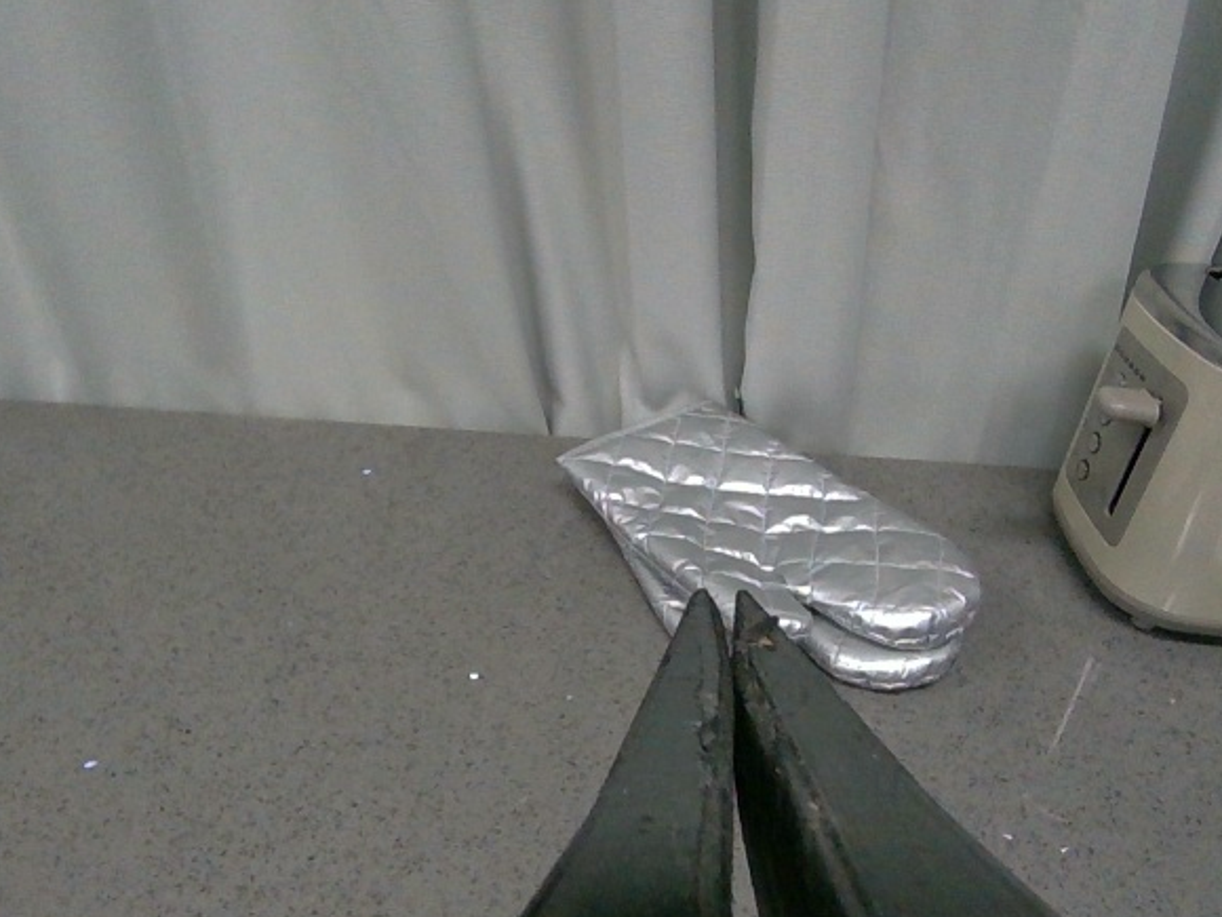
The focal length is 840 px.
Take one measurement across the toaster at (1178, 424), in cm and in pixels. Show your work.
Physical size ≈ 22.1 cm
Endpoints: (1178, 266), (1178, 629)
Apparent size = 629 − 266 = 363 px
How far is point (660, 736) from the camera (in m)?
0.073
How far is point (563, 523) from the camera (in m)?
0.594
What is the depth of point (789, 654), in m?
0.085
